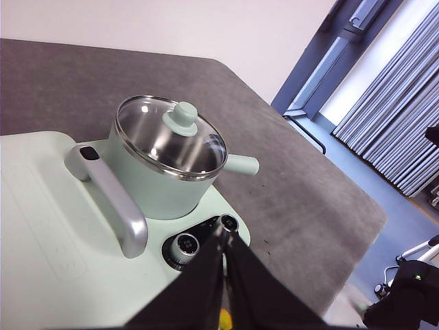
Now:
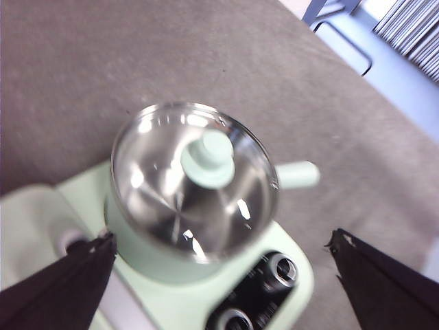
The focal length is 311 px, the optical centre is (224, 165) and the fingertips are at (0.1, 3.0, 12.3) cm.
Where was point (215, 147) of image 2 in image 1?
[187, 110]
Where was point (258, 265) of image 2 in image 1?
[209, 221]
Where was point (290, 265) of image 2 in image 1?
[233, 221]
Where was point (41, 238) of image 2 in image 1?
[57, 155]
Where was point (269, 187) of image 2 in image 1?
[219, 152]
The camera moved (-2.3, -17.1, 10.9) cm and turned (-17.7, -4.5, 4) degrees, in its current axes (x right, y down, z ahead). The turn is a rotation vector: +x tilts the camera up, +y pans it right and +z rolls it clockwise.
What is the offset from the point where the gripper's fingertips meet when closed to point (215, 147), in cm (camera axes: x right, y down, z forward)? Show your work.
Match in image 1: (187, 110)
Lens distortion: small
With the camera's turn undone = (187, 110) rotated by (17.7, 4.5, -4) degrees = (201, 5)
Parallax in y = 5 - 147 = -142 px
Pixels from centre = 5 - 165 = -160 px
Depth = (focal length * move down - pixels from centre * move ahead) / parallax = (311 * (-17.1) - (-160) * 10.9) / (-142) = (-5318.1 - (-1744)) / (-142) = -3574.1 / (-142) = 25.2 cm
Right of the camera = (x - centre x) * depth / focal length = (215 - 224) * 25.2 / 311 = -0.7 cm
Down from the camera = (y - centre y) * depth / focal length = (147 - 165) * 25.2 / 311 = -1.5 cm
From the fingertips = (right, down, depth) - fingertips = (-0.7, -1.5, 25.2) - (0.1, 3.0, 12.3) = (-0.8, -4.5, 12.9) cm
Is that point where the fingertips would close? no
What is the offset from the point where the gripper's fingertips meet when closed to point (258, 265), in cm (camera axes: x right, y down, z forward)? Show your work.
Match in image 1: (209, 221)
Lens distortion: small
With the camera's turn undone = (209, 221) rotated by (17.7, 4.5, -4) degrees = (234, 124)
Parallax in y = 124 - 265 = -141 px
Pixels from centre = 124 - 165 = -41 px
Depth = (focal length * move down - pixels from centre * move ahead) / parallax = (311 * (-17.1) - (-41) * 10.9) / (-141) = (-5318.1 - (-446.9)) / (-141) = -4871.2 / (-141) = 34.5 cm
Right of the camera = (x - centre x) * depth / focal length = (258 - 224) * 34.5 / 311 = 3.8 cm
Down from the camera = (y - centre y) * depth / focal length = (265 - 165) * 34.5 / 311 = 11.1 cm
From the fingertips = (right, down, depth) - fingertips = (3.8, 11.1, 34.5) - (0.1, 3.0, 12.3) = (3.7, 8.1, 22.2) cm
Is that point where the fingertips would close? no
